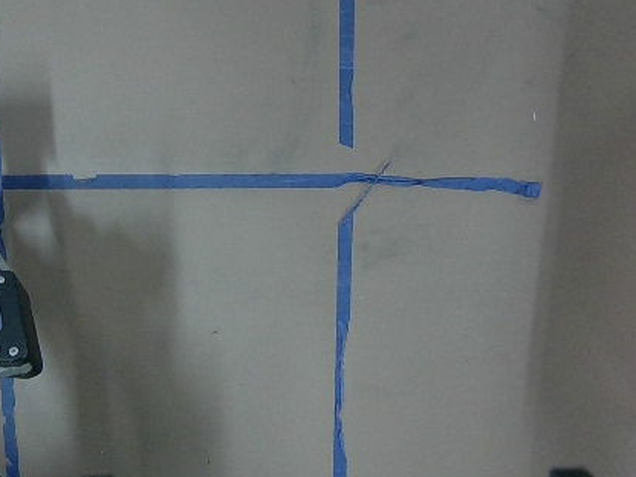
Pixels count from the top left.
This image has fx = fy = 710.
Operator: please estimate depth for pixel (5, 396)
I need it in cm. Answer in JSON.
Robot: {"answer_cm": 49.9}
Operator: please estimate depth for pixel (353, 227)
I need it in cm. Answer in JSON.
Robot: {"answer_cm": 49.3}
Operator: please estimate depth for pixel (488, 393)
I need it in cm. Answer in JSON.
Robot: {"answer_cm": 51.9}
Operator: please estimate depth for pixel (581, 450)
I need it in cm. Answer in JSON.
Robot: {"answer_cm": 53.0}
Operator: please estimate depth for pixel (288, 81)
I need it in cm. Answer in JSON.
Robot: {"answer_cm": 47.4}
